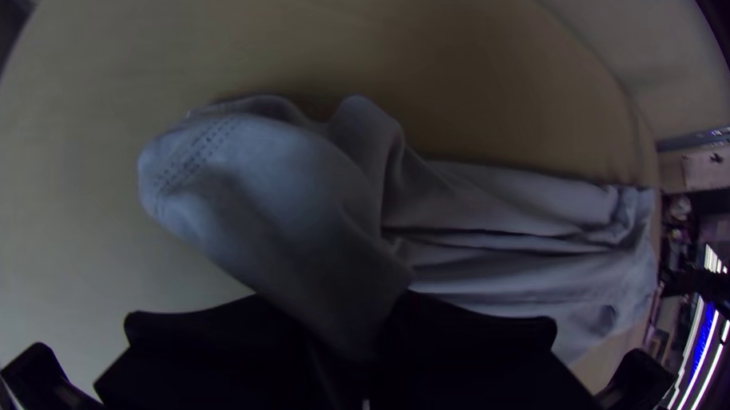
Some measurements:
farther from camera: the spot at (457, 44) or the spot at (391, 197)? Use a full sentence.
Comparing the spot at (391, 197) and the spot at (457, 44), the more distant object is the spot at (457, 44).
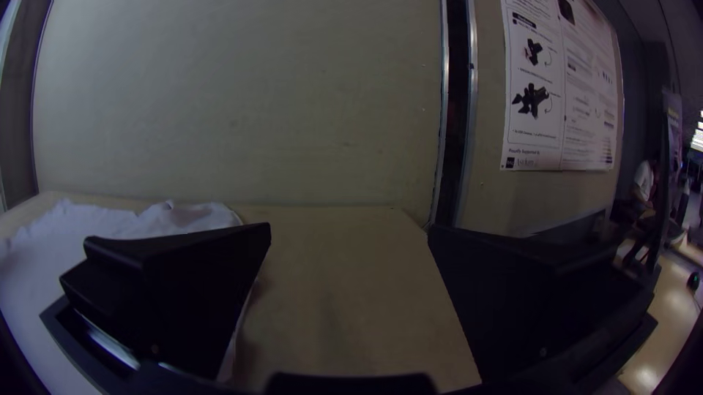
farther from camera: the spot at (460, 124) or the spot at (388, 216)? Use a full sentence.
Comparing the spot at (388, 216) and the spot at (460, 124), the more distant object is the spot at (460, 124).
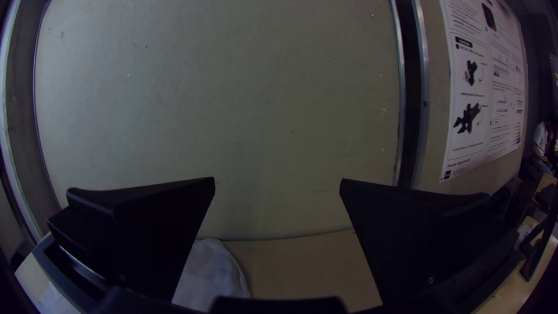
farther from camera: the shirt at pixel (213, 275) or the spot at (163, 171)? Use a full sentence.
Comparing the spot at (163, 171) and the shirt at pixel (213, 275), the more distant object is the spot at (163, 171).
